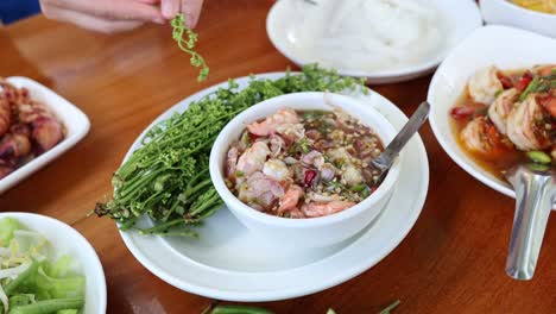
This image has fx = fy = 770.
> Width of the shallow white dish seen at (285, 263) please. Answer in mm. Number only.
201
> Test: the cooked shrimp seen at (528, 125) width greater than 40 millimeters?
No.
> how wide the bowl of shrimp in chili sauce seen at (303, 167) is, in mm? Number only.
135
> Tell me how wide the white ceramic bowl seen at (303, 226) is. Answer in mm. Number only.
126
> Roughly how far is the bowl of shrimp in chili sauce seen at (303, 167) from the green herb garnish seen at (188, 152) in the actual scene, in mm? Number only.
92
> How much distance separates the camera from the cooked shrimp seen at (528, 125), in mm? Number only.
596
